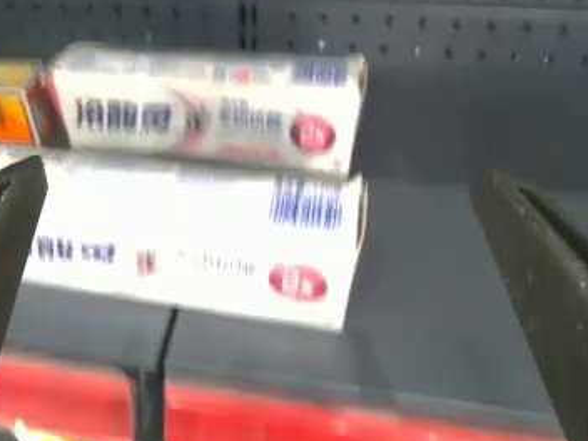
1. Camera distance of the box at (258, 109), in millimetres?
337
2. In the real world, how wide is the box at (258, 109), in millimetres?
65
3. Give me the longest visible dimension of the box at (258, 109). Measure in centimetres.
19.8
